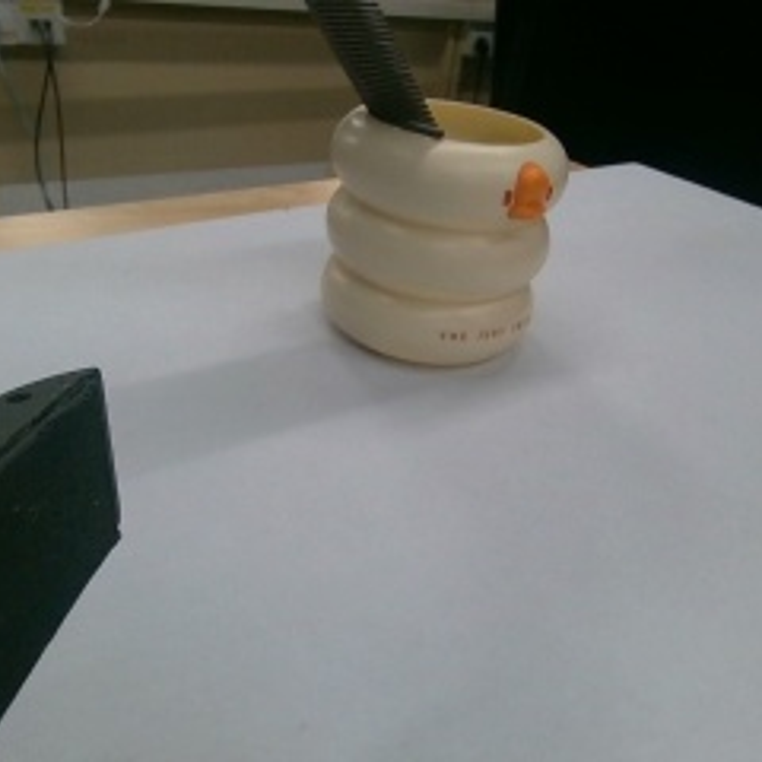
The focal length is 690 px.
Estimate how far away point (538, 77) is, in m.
1.524
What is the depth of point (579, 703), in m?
0.184
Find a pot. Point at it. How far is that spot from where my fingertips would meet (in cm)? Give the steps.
Where the fingertips would meet: pixel (442, 393), depth ≈ 11.2 cm
Pot: pixel (439, 252), depth ≈ 28.1 cm
Forward = object depth - fingertip depth = 28.1 - 11.2 = 16.9 cm
Right of the fingertips ≈ 1.4 cm
Down from the fingertips ≈ -5.4 cm
Total distance = √(forward² + right² + down²) = √(16.9² + 1.4² + (-5.4)²) = 17.8 cm
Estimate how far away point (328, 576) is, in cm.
21.1
